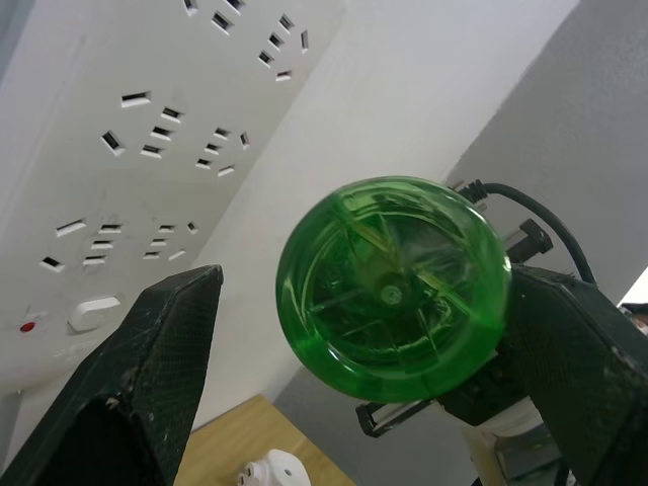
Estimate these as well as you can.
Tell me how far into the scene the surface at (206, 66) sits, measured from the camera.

Measured from the camera, the surface at (206, 66) is 118 millimetres away.

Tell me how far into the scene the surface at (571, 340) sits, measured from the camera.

Measured from the camera, the surface at (571, 340) is 71 millimetres away.

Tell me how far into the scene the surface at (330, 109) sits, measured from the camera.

Measured from the camera, the surface at (330, 109) is 242 millimetres away.

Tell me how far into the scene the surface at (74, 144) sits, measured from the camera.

Measured from the camera, the surface at (74, 144) is 99 millimetres away.

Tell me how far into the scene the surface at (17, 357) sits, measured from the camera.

Measured from the camera, the surface at (17, 357) is 133 millimetres away.

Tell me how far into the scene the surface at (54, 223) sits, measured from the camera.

Measured from the camera, the surface at (54, 223) is 109 millimetres away.

